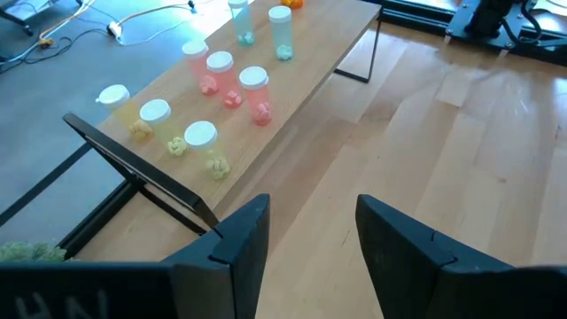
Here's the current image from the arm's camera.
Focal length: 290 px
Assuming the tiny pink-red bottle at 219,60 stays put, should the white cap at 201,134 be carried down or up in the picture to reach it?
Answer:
Up.
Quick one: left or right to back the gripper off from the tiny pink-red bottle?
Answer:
Right.
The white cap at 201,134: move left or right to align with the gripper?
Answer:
Right.
